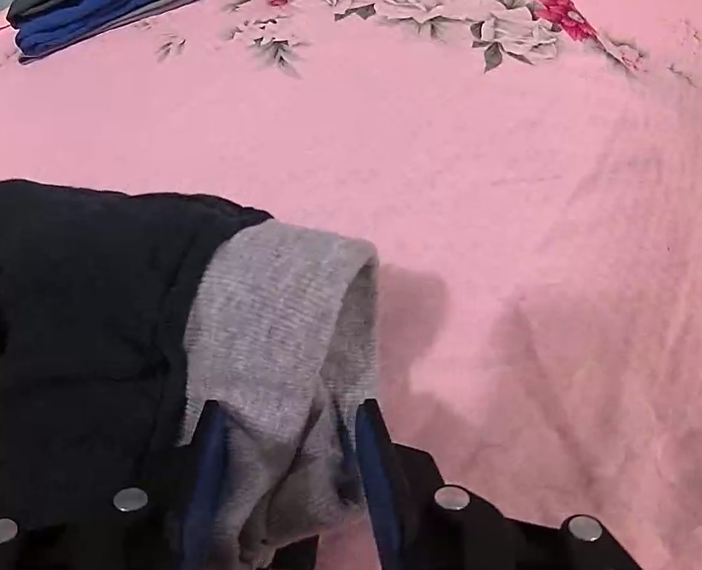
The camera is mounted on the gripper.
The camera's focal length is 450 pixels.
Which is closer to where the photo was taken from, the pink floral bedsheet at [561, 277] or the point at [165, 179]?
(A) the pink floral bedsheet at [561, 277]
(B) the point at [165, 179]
A
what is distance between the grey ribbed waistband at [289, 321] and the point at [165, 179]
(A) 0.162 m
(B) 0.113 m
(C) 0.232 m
A
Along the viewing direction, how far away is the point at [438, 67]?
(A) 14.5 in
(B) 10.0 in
B
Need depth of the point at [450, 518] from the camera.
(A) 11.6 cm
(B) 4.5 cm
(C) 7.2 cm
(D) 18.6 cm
C
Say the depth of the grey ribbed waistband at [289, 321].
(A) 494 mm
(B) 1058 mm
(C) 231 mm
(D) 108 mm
D
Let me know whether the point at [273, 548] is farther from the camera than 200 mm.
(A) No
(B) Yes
A
